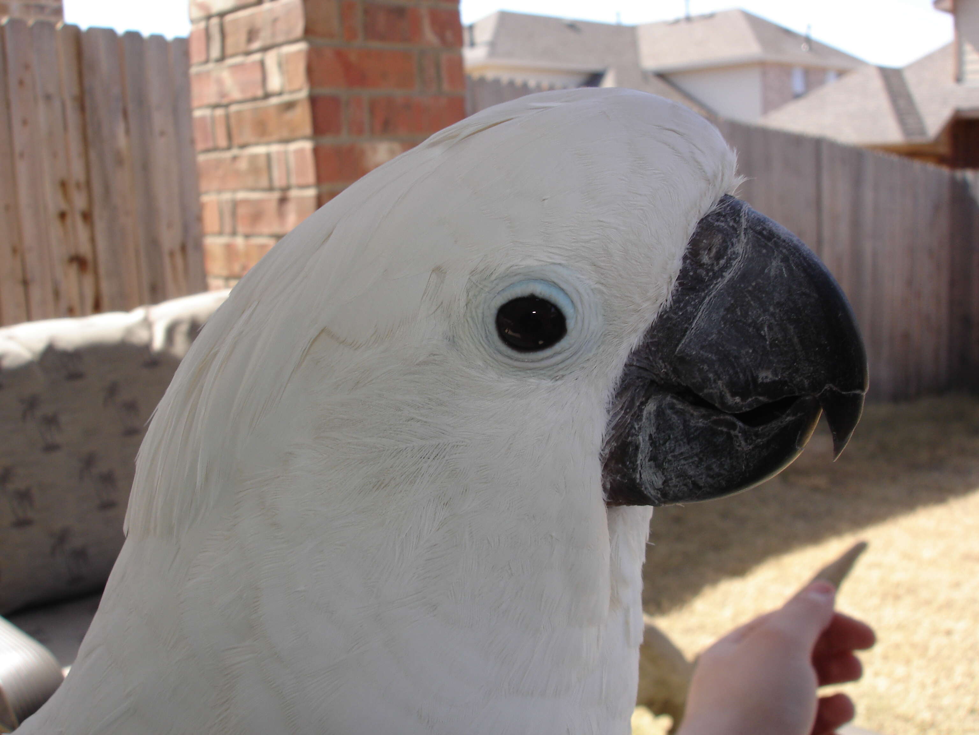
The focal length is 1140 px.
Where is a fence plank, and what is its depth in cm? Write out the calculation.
Location: (54, 167)
Edge pixels: (42, 23), (68, 314)
Size in the image = sqrt((68 - 42)^2 + (314 - 23)^2) = 292 px
True size: about 95.0 cm
Distance from the camera = focal length * true size / size in the image = 1140 * 95.0 / 292 = 370.9 cm
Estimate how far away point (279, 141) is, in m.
3.027
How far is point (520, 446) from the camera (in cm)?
171.2
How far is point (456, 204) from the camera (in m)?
1.700
